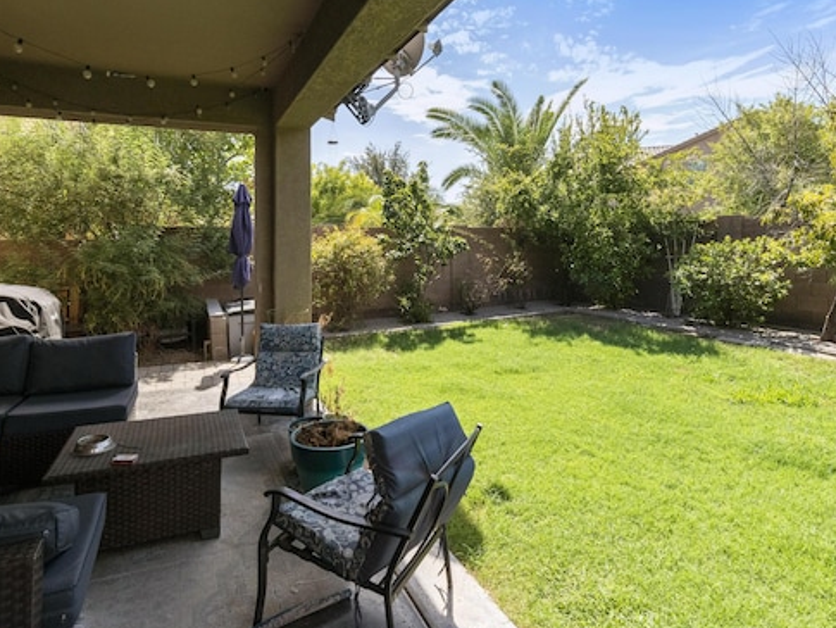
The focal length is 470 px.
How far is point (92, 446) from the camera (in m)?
2.625
